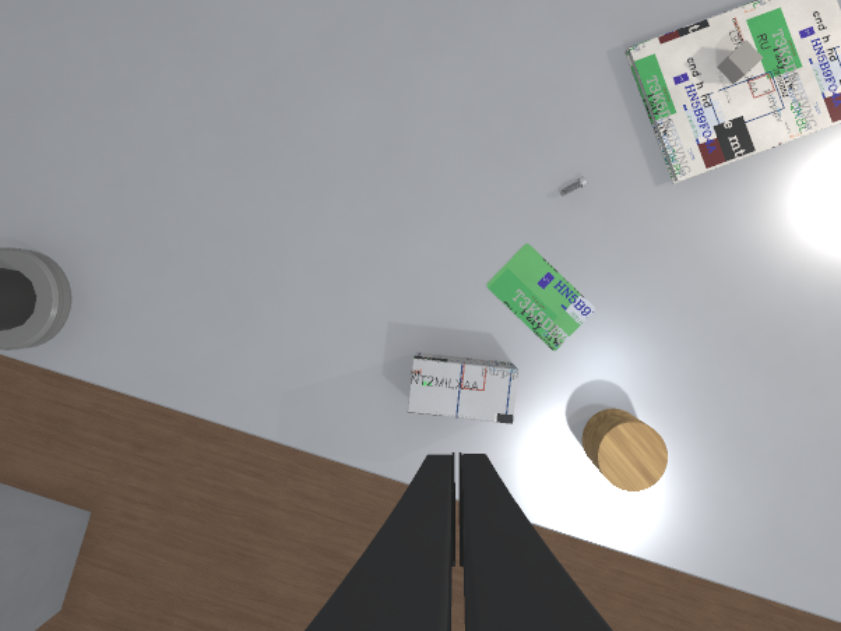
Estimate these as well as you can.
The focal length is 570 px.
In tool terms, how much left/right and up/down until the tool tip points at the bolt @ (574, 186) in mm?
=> Right: 105 mm / up: 137 mm
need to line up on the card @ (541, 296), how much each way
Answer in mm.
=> Right: 76 mm / up: 39 mm
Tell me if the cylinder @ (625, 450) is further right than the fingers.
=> Yes
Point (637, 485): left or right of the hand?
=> Right
